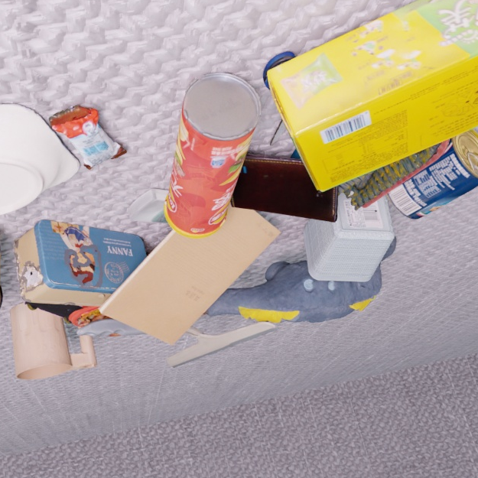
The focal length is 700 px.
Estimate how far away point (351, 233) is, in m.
0.89
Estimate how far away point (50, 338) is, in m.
1.04
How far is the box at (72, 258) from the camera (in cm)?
86.1
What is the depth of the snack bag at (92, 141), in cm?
64.7
